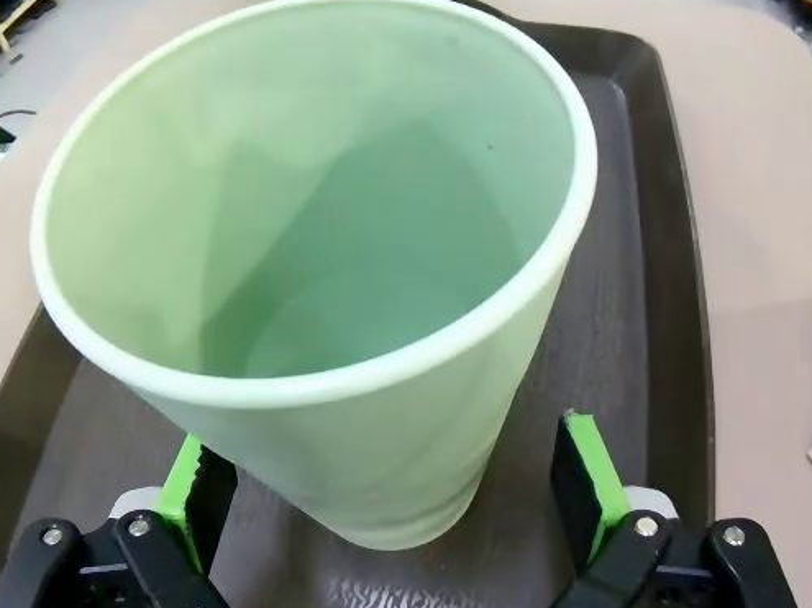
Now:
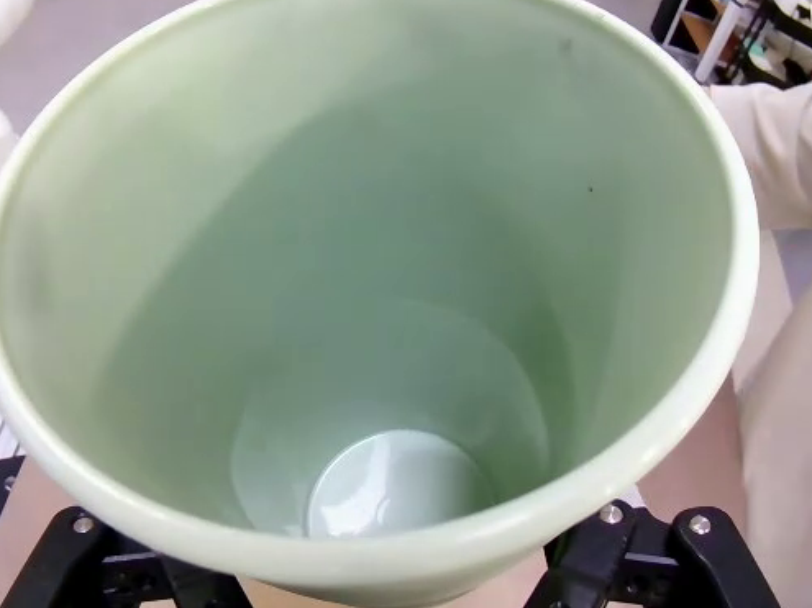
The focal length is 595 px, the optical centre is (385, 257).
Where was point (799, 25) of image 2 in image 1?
out of view
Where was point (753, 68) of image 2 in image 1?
out of view
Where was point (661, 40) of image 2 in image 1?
out of view
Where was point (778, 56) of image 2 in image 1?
out of view
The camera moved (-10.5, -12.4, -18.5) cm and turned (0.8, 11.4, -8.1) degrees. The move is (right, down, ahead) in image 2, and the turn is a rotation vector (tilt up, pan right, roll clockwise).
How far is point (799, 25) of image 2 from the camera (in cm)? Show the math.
In image 1: out of view, so can't triangulate
Depth by eye ≈ 176.8 cm
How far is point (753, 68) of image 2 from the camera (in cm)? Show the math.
In image 1: out of view, so can't triangulate
Depth by eye ≈ 198.5 cm
